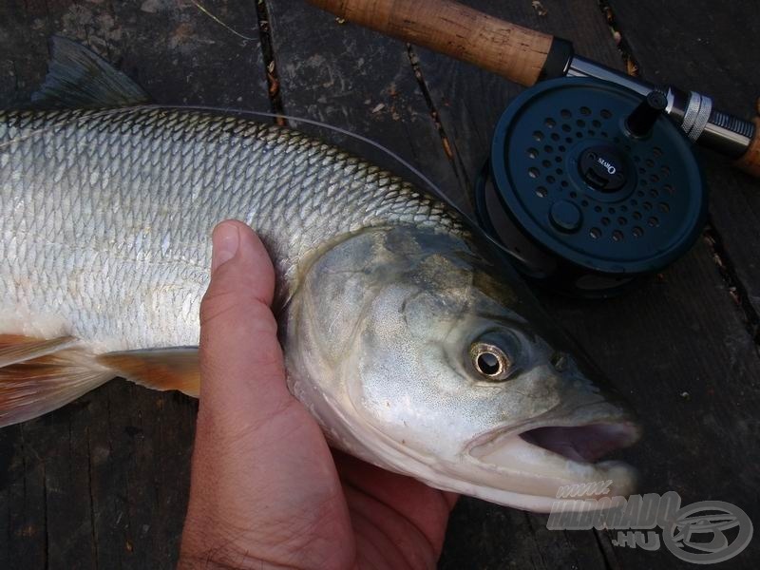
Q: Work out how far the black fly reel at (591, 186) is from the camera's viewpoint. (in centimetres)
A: Around 31.0 centimetres.
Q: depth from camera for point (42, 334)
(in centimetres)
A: Around 29.6 centimetres.
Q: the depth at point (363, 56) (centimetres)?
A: Around 37.8 centimetres.
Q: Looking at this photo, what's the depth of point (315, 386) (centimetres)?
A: Around 25.3 centimetres.
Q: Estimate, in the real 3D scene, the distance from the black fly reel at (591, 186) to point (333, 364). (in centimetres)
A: Around 12.8 centimetres.
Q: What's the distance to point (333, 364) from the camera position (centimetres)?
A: Around 24.8 centimetres.
